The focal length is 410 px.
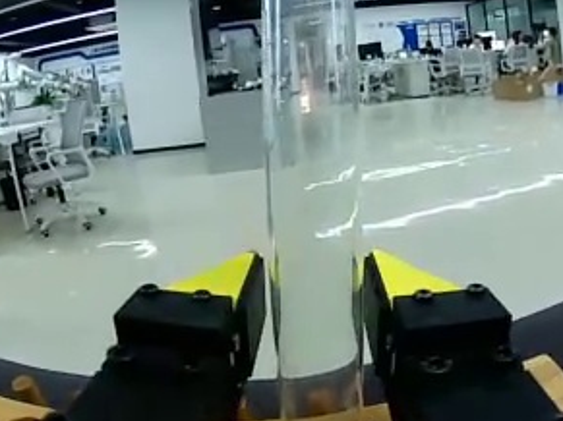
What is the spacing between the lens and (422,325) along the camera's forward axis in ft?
0.245

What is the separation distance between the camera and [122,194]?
3.464m

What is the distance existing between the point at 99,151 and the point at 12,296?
3.469 metres

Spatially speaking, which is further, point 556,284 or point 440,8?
point 440,8

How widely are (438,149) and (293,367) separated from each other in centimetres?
371.4

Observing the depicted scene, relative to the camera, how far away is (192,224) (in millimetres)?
2687

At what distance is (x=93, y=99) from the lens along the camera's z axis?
4.843 m

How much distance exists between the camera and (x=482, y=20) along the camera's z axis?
4.928m

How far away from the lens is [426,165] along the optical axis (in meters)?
3.144

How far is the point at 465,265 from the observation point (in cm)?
174.0

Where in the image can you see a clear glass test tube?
(310, 103)

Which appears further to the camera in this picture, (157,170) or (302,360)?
(157,170)

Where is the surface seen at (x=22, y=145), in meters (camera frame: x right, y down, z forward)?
(-2.145, -0.388, 2.865)

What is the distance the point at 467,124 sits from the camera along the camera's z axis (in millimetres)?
4216

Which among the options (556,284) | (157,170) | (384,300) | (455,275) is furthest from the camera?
(157,170)

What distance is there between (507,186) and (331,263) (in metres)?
2.796

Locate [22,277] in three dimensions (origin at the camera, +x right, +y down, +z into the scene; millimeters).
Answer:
(-1480, 477, 2006)

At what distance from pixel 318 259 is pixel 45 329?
188.9cm
